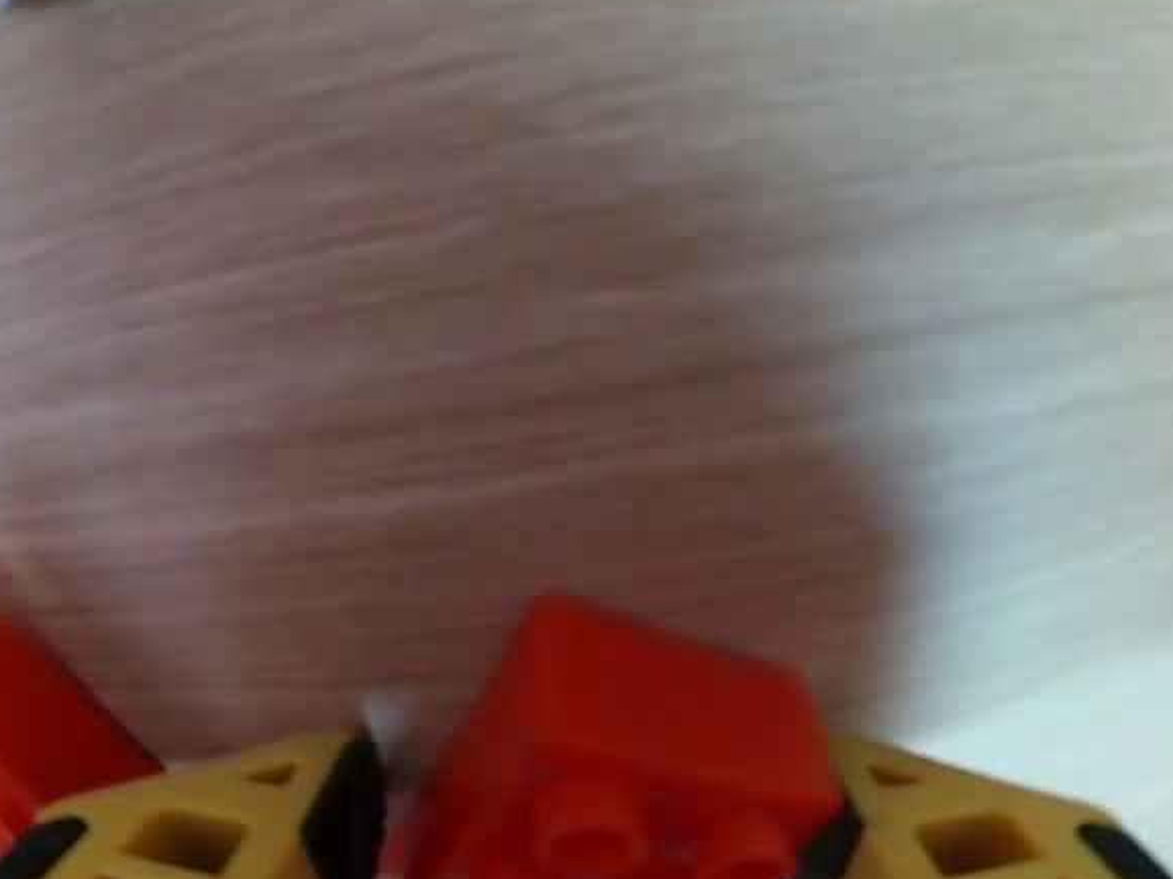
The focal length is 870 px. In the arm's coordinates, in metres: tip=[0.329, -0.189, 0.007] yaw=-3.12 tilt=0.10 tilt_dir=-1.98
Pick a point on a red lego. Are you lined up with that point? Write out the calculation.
Red lego: pixel (629, 722)
Spot straight below the gripper: (595, 772)
Gap right in the picture ≈ 0.002 m
Gap up in the picture ≈ 0.024 m
Picture right, in the arm's axes = (cos(yaw), sin(yaw)) = (cos(-3.12), sin(-3.12)) = (-1.000, -0.022)
Picture up, in the arm's axes = (-sin(yaw), cos(yaw)) = (0.022, -1.000)
Move = gap right × picture right + gap up × picture up = 0.002 × (-1.000, -0.022) + 0.024 × (0.022, -1.000) = (-0.001, -0.024) m
New position = tip + move = (0.329, -0.189) + (-0.001, -0.024) = (0.328, -0.213) m
Length of the move = √((-0.001)² + (-0.024)²) = 0.024 m
Lined up (within 0.02 m)? 0.024 ≥ 0.02, so no
